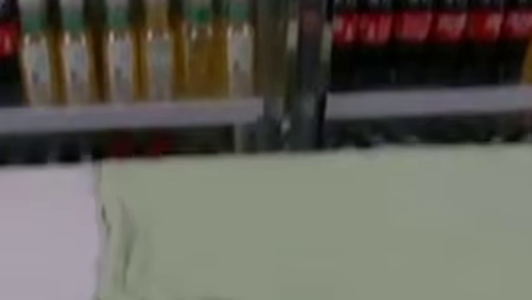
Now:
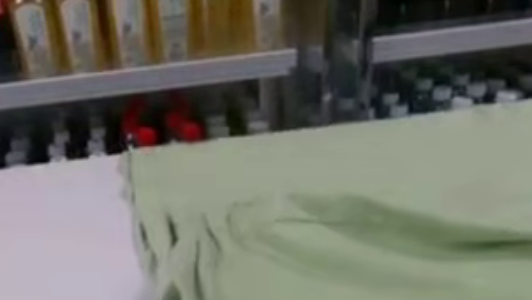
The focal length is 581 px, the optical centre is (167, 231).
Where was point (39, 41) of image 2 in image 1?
[42, 77]
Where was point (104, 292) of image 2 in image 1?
[84, 248]
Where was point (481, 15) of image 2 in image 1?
[423, 85]
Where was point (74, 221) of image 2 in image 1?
[65, 205]
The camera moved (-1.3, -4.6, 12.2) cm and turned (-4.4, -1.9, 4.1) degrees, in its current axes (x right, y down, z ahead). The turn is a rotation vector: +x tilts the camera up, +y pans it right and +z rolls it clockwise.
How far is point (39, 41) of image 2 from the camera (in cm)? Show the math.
In image 1: (42, 77)
Lens distortion: small
Without the rotation = (42, 77) rotated by (4.4, 1.9, -4.1) degrees = (47, 38)
Parallax in x = 47 − 39 = 8 px, too small to triangulate
Depth ≈ 89.3 cm
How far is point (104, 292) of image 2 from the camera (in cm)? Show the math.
In image 1: (84, 248)
Lens distortion: small
Without the rotation = (84, 248) rotated by (4.4, 1.9, -4.1) degrees = (103, 209)
Parallax in y = 209 − 292 = -83 px
Pixels from centre = 209 − 231 = -22 px
Depth = (focal length × move down − pixels from centre × move ahead) / parallax = (581 × (-4.6) − (-22) × 12.2) / (-83) = (-2672.6 − (-268.4)) / (-83) = -2404.2 / (-83) = 29.0 cm
